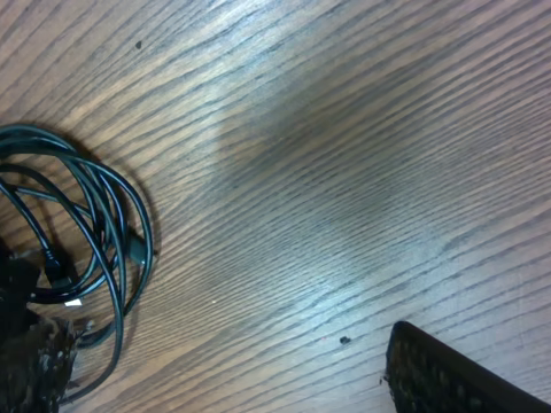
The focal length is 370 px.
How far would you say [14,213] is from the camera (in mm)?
221

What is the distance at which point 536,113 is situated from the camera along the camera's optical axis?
185mm

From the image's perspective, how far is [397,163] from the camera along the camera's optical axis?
0.645 feet

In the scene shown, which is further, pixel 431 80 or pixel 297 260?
pixel 297 260

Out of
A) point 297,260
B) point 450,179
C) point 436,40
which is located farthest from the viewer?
point 297,260

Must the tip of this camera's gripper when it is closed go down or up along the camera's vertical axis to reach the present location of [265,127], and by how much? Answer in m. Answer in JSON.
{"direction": "up", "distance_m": 0.075}

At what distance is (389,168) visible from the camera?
0.20 m

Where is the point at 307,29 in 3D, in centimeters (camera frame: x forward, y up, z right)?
(17.5, 8.3, 1.4)

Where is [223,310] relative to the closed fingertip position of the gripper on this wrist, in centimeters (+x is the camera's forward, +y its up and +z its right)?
(14.4, -3.3, -2.3)

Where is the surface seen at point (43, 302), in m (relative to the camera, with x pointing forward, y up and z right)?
(0.228, -0.063, -0.152)

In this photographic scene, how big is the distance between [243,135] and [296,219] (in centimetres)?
5.5

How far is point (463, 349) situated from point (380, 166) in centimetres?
12.9

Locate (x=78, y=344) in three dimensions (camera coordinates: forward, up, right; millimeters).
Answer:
(256, -101, -143)

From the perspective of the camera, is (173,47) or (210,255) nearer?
(173,47)

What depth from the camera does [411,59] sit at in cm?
17.8

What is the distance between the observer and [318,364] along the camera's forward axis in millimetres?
250

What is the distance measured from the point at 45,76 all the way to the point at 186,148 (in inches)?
3.39

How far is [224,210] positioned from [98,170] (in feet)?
0.24

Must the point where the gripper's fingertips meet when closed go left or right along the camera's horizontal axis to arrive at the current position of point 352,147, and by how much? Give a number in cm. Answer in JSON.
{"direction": "right", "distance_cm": 4.9}

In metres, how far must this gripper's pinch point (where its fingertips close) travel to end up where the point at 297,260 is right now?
0.13

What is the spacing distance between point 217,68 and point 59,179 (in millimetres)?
117

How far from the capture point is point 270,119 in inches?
7.54

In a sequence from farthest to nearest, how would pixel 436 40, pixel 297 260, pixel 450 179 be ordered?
pixel 297 260 > pixel 450 179 > pixel 436 40

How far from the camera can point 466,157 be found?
19.4cm

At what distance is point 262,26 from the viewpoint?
17.6 centimetres

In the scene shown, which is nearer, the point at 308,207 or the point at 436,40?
the point at 436,40

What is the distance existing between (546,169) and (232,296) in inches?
7.06
